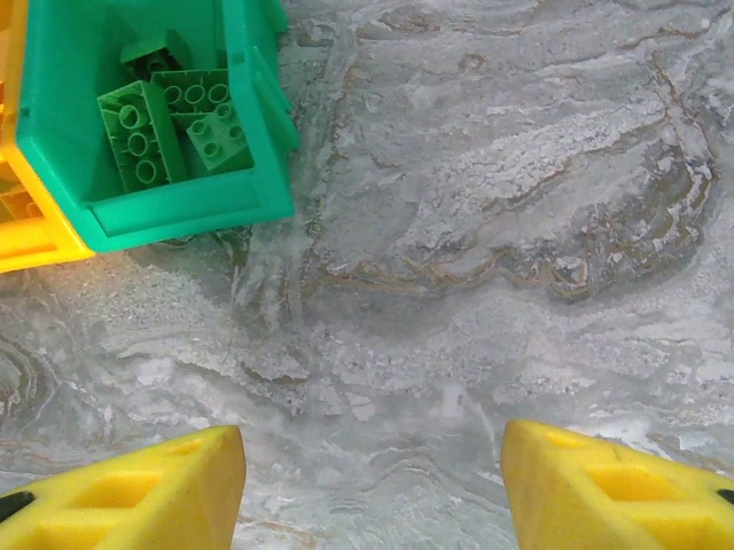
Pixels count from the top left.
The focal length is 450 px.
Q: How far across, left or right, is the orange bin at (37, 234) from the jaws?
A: 17.9 centimeters to the left.
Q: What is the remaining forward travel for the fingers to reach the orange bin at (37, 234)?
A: 15.7 centimeters.
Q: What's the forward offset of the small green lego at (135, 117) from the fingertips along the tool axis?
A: 20.7 centimeters.
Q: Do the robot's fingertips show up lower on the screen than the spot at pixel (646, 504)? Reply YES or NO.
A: NO.
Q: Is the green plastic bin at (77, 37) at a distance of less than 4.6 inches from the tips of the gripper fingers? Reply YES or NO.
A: NO.
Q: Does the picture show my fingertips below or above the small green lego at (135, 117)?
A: Below.
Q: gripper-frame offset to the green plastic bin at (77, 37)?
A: 16.2 centimeters to the left, 8.7 centimeters up, 21.1 centimeters forward.
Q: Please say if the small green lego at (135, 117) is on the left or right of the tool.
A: Left.
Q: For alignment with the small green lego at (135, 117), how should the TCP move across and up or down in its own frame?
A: 13.7 centimeters to the left, 4.5 centimeters up.
